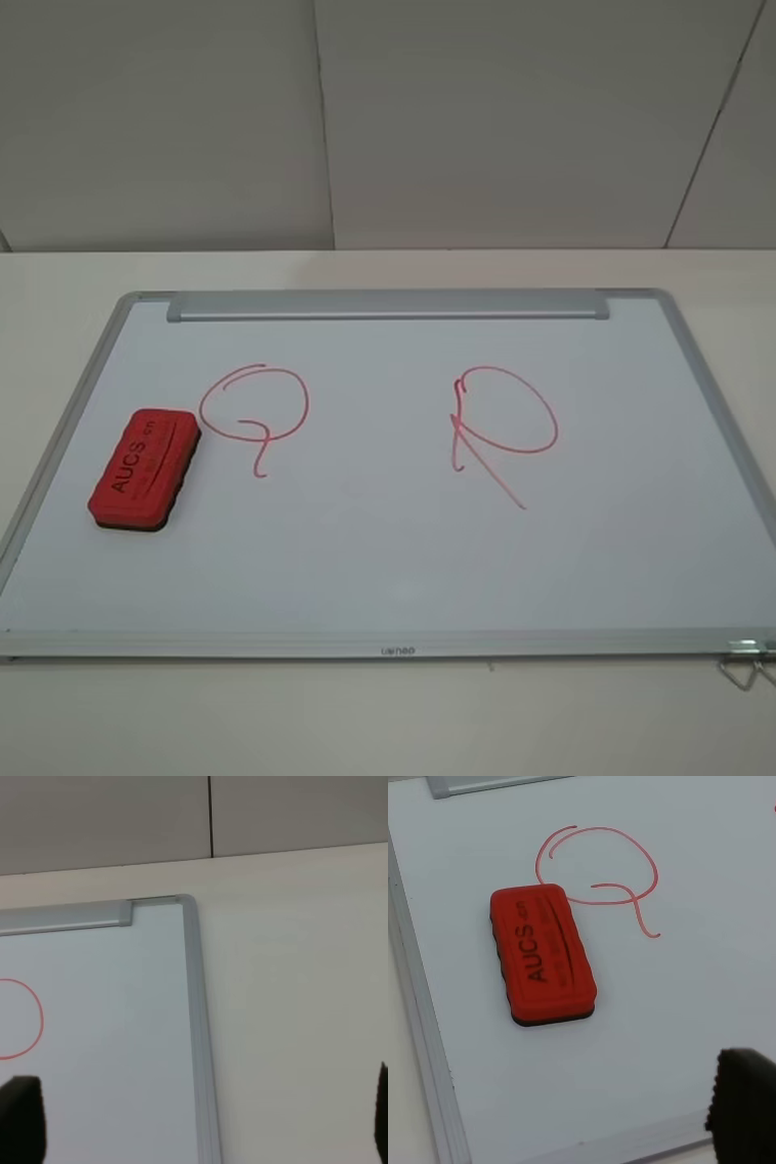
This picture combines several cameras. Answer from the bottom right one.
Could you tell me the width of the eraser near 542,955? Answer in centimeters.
5.9 centimeters

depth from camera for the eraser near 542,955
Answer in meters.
0.432 meters

